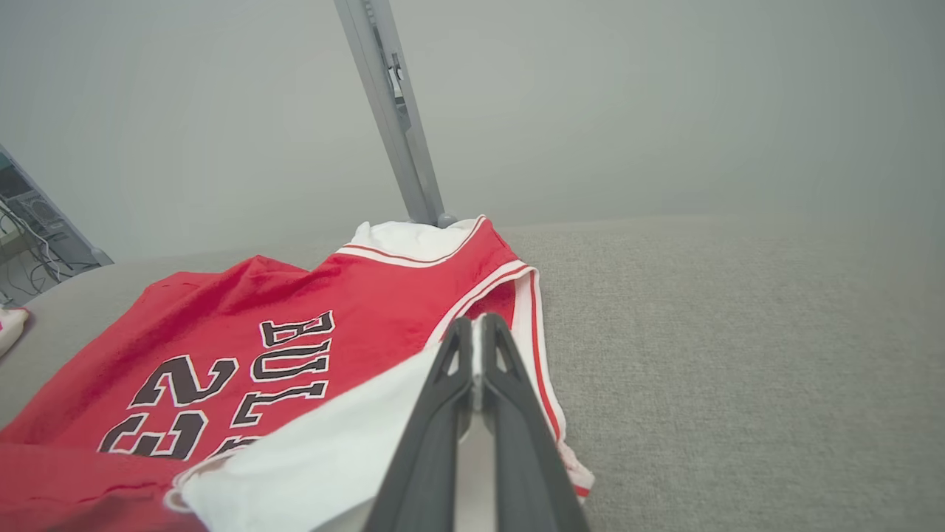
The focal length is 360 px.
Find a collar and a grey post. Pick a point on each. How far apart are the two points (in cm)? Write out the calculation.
Collar: pixel (430, 261), depth ≈ 31.6 cm
Grey post: pixel (392, 110), depth ≈ 58.5 cm
Difference across the image ≈ 28.4 cm
Depth difference = 58.5 - 31.6 = 26.9 cm
Distance = sqrt(difference across the image^2 + depth difference^2) = sqrt(28.4^2 + 26.9^2) = 39.1 cm
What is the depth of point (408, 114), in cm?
58.7
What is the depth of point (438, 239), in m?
0.342
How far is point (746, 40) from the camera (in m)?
0.421
